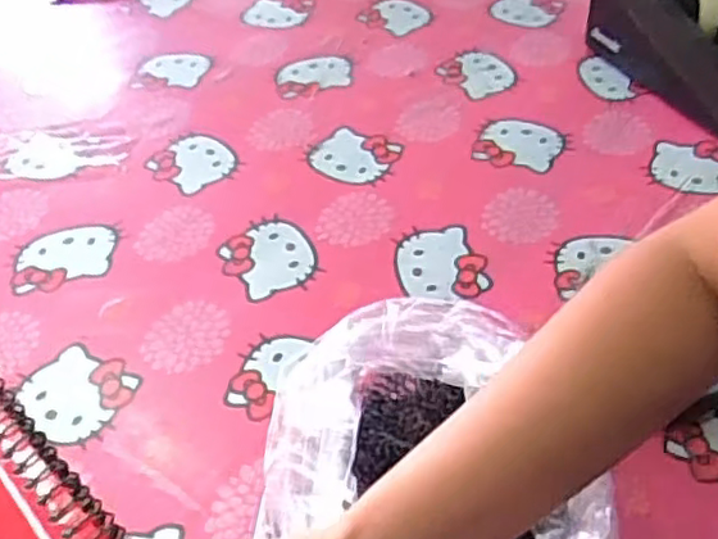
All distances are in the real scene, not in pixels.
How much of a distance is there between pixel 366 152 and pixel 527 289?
21.7 cm

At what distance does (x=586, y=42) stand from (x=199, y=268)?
1.570ft

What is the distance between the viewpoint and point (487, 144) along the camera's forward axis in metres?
0.722

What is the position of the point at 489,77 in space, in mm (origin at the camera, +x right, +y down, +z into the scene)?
(136, -200, 797)

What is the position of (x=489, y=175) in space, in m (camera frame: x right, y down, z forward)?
(0.117, -0.085, 0.692)

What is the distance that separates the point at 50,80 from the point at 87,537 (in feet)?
2.429

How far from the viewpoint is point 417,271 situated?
62.1 centimetres

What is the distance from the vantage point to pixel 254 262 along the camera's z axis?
64.0 centimetres

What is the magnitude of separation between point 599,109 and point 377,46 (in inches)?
10.04

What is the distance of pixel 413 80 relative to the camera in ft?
2.624

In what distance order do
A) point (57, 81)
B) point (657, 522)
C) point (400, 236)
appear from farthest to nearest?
1. point (57, 81)
2. point (400, 236)
3. point (657, 522)

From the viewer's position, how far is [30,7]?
95.6 cm

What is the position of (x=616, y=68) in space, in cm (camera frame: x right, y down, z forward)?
(26.2, -20.4, 77.1)

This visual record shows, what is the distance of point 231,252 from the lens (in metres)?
0.650

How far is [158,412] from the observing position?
0.550m

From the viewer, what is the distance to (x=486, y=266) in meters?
0.618

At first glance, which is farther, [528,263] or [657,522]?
[528,263]

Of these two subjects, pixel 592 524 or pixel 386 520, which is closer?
pixel 386 520

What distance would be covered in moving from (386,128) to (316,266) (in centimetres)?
18.8

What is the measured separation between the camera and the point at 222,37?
871mm

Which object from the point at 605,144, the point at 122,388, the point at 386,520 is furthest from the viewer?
the point at 605,144

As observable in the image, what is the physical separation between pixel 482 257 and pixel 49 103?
49.3 cm

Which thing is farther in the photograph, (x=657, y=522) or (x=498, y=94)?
(x=498, y=94)
